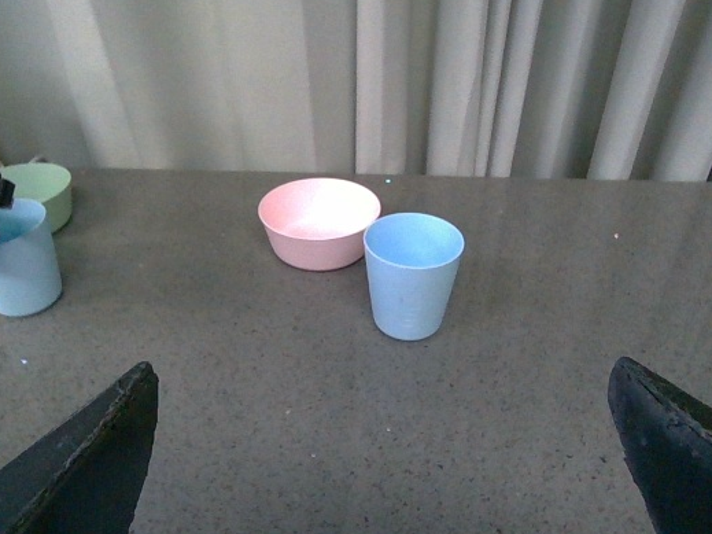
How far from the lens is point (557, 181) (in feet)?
2.298

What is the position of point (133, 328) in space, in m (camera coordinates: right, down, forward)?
(-0.191, 0.053, 0.463)

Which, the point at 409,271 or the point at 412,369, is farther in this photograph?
the point at 412,369

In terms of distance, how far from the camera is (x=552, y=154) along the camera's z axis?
0.700 m

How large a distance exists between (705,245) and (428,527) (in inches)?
17.63

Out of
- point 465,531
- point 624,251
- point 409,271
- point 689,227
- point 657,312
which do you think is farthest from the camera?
point 689,227

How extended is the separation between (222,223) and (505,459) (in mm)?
392

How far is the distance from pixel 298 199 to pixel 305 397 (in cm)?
25.6

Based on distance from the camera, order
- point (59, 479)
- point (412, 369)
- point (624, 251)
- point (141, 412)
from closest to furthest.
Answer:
point (59, 479), point (141, 412), point (412, 369), point (624, 251)

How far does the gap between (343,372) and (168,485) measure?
0.148m

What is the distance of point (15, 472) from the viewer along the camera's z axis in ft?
0.227

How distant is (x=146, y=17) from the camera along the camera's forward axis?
2.025 ft

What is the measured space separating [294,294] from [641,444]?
16.72 inches

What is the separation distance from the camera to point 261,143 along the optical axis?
2.318 feet

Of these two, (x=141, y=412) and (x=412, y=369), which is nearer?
(x=141, y=412)

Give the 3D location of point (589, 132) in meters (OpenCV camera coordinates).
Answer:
(0.300, -0.174, 0.708)

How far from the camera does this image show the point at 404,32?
60.5cm

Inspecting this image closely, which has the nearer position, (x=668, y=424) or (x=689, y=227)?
(x=668, y=424)

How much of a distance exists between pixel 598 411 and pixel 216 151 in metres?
0.551

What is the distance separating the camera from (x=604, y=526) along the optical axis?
327 millimetres

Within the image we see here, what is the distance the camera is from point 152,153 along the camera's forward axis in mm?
717

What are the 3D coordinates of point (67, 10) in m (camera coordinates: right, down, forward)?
(-0.331, -0.295, 0.602)

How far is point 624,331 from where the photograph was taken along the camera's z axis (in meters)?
0.467
